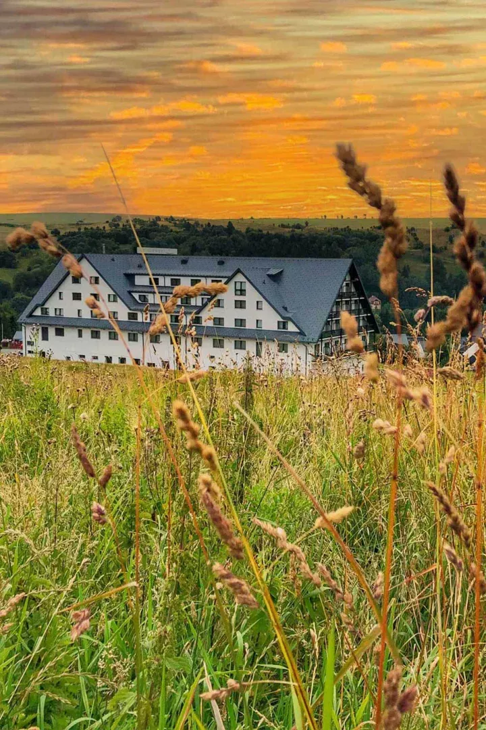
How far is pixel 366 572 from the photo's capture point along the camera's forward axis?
2555 mm

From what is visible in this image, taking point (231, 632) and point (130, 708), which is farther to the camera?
point (130, 708)

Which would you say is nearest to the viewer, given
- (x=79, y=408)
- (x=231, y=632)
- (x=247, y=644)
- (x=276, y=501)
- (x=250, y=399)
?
(x=231, y=632)

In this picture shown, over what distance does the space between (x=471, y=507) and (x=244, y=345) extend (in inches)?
2574

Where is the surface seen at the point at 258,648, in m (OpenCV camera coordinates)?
(0.05, 0.87, 2.07)

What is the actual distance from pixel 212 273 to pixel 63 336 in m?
19.5

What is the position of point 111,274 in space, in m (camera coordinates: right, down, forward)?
(-14.29, -9.76, 72.94)

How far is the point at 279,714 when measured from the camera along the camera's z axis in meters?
1.86

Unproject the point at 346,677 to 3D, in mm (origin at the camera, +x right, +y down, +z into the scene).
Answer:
(295, 889, 1919)

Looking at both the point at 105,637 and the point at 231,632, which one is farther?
the point at 105,637

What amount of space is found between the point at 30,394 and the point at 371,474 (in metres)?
3.02

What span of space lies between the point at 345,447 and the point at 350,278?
7209 cm

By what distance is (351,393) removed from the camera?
4.75 metres

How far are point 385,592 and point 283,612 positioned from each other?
137 centimetres

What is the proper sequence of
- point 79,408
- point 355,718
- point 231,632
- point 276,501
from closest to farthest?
point 231,632 < point 355,718 < point 276,501 < point 79,408

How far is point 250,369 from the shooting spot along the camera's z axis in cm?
380

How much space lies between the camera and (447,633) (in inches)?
78.4

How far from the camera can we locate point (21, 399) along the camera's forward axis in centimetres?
534

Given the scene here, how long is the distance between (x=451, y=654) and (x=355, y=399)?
8.27 ft

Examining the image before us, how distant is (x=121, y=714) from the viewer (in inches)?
62.5

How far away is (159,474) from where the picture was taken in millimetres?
3090

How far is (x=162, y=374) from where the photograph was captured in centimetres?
453

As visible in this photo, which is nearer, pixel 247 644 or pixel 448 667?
pixel 448 667
